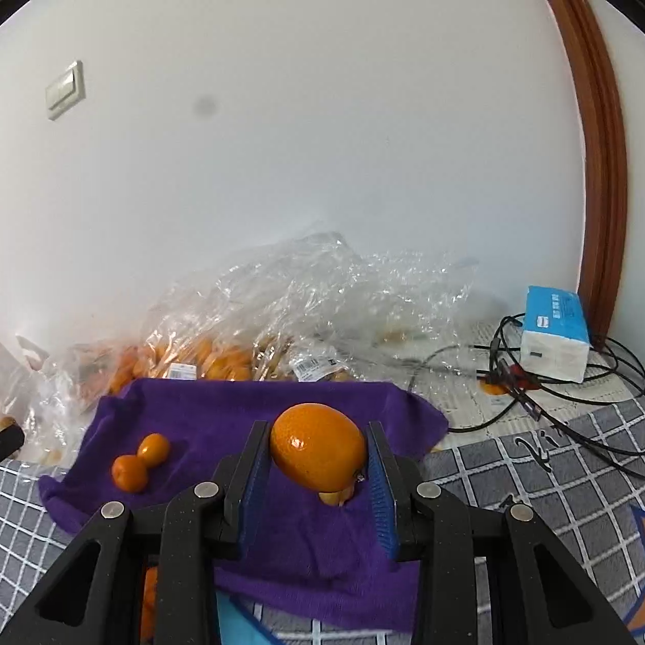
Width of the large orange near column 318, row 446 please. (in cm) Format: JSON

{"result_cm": 3.4}

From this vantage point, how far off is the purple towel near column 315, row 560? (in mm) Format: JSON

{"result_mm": 197}

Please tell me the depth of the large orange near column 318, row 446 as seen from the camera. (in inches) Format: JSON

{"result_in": 4.0}

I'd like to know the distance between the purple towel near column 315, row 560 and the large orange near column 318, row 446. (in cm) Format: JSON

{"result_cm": 15.7}

